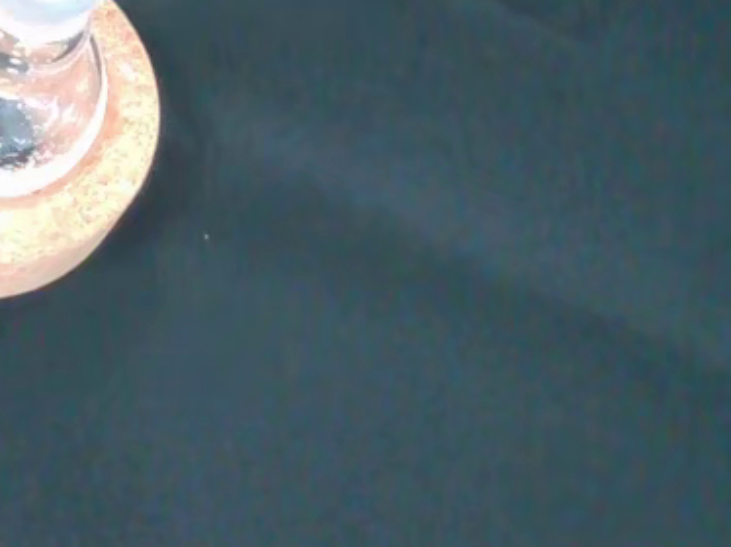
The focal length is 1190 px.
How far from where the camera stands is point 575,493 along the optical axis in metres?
0.325

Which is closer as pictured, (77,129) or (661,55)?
(77,129)

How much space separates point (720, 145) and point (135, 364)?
201 mm

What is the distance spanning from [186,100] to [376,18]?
2.56 inches

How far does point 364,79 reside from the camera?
331mm

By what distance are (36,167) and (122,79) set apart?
0.103 ft

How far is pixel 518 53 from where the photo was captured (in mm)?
357

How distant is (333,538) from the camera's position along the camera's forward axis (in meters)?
0.291

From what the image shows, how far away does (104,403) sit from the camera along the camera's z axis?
10.85 inches

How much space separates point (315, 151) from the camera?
0.318 metres

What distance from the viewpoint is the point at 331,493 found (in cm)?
29.4

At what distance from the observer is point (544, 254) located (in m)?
0.342

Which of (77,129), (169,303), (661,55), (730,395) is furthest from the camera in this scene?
(661,55)

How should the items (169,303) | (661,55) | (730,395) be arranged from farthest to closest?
(661,55)
(730,395)
(169,303)

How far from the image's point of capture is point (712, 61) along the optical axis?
1.278 ft

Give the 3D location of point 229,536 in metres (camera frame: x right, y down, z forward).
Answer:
(-0.032, 0.062, 0.280)

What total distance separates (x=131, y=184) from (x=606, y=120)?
162 mm

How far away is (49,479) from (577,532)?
0.459 ft

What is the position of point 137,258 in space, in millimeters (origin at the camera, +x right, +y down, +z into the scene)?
(-56, -4, 289)

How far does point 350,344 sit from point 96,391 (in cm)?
6.8

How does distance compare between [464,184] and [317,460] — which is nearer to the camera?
[317,460]

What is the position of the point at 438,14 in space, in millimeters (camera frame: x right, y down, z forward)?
(21, -75, 348)
